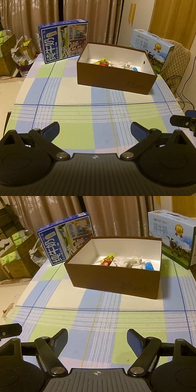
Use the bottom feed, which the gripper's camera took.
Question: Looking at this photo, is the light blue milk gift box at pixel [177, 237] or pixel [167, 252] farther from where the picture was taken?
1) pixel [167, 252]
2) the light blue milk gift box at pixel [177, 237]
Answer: 1

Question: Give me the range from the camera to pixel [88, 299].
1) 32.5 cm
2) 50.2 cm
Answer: 2

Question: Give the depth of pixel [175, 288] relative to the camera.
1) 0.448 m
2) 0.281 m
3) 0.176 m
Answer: 1

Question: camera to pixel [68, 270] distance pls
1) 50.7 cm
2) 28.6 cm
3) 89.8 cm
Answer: 1

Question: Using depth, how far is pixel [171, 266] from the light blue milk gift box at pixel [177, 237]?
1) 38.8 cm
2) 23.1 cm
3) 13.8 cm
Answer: 3

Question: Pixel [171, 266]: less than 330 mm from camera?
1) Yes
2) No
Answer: 2

